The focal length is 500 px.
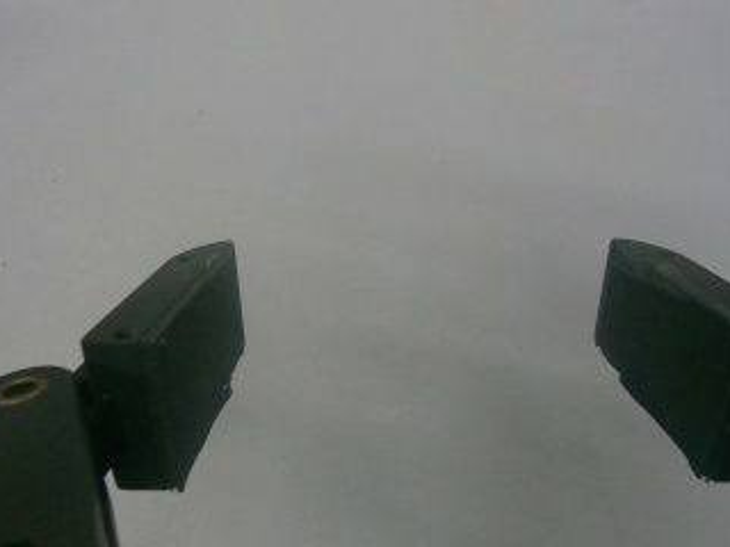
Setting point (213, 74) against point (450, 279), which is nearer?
point (450, 279)

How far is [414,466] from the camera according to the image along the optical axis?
121mm

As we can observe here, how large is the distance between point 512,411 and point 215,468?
0.249 ft

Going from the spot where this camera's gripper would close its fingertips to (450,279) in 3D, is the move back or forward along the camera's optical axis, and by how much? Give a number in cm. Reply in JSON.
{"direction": "forward", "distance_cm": 3.2}

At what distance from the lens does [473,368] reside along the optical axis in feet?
0.430

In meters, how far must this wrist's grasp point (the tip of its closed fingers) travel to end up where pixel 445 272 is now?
0.036

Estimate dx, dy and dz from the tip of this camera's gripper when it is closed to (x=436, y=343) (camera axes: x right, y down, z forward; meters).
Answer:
(0.006, 0.013, 0.023)

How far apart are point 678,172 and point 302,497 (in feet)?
0.485

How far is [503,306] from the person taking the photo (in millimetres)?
138

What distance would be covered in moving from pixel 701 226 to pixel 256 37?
17.9 cm

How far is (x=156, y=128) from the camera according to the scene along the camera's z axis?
0.185m

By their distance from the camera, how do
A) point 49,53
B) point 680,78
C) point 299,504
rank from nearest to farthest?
point 299,504, point 680,78, point 49,53

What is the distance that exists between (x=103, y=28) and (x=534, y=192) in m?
0.197

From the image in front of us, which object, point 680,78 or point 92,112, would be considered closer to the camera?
point 680,78

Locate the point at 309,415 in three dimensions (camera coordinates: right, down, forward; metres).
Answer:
(-0.014, 0.037, 0.129)

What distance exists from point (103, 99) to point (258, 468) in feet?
0.514

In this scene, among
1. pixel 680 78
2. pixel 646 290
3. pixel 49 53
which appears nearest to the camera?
pixel 646 290

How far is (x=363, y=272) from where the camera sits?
148mm

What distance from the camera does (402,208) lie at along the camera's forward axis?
0.158 meters

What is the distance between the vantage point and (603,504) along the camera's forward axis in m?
0.112

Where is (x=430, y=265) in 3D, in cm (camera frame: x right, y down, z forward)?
(2.0, -0.2, 14.7)

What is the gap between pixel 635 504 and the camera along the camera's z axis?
4.40 inches

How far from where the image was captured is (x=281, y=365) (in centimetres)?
13.7

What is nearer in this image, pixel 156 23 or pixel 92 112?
pixel 92 112

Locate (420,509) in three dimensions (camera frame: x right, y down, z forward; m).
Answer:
(0.013, 0.056, 0.116)

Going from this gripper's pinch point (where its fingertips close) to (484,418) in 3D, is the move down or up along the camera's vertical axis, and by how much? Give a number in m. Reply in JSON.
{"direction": "down", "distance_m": 0.030}

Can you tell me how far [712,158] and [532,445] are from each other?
11.2 centimetres
